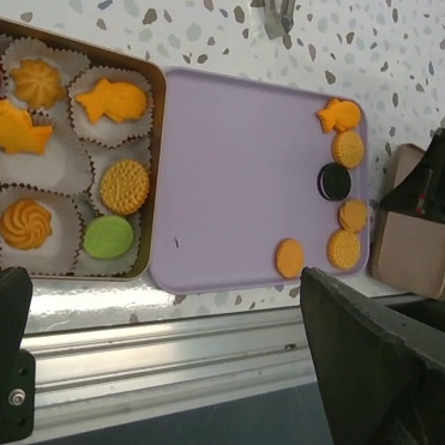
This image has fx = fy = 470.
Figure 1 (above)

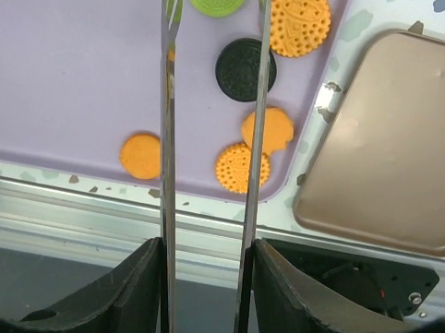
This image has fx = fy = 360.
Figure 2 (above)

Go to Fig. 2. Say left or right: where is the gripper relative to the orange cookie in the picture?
left
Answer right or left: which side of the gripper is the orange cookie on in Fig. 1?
right
